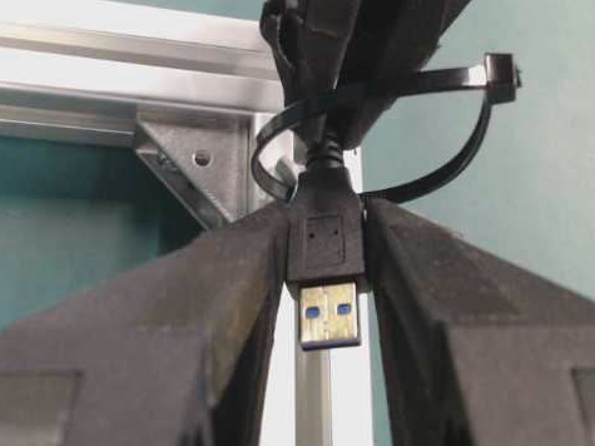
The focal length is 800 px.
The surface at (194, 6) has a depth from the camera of 24.8 centimeters.
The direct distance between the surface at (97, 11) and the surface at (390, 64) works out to 9.2 centimeters.
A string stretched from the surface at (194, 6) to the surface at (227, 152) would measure 6.6 centimeters.
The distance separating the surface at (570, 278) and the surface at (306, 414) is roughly 8.0 centimeters.
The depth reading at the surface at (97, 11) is 20.5 centimeters.
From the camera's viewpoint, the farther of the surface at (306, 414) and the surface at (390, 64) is the surface at (306, 414).
